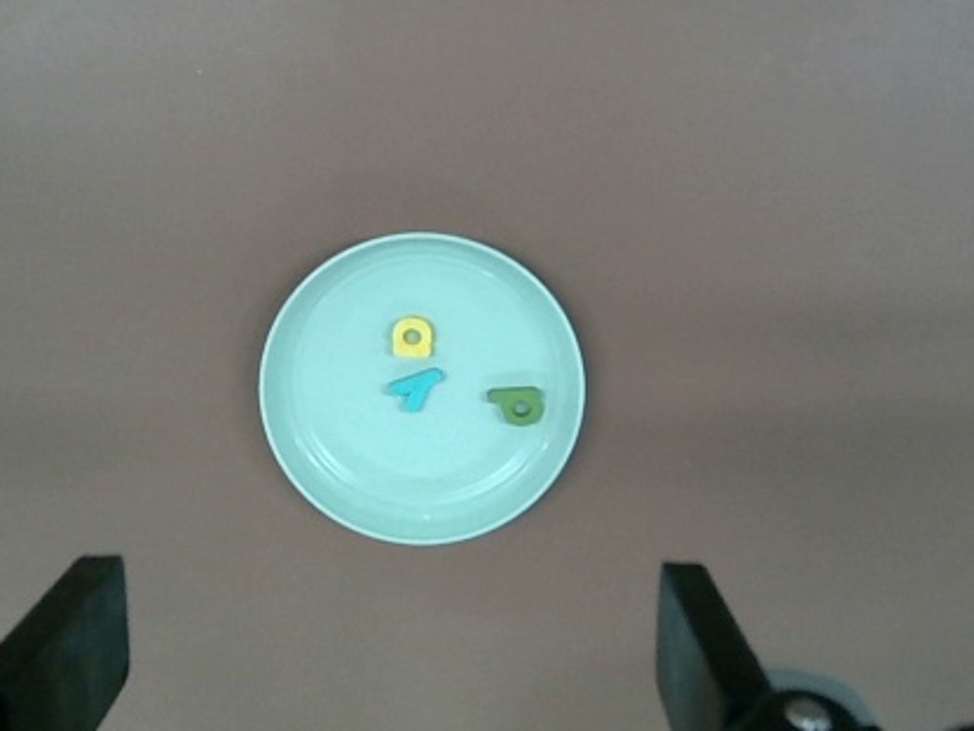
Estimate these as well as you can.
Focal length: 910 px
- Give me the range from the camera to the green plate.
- 0.576 meters
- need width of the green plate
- 0.201 meters
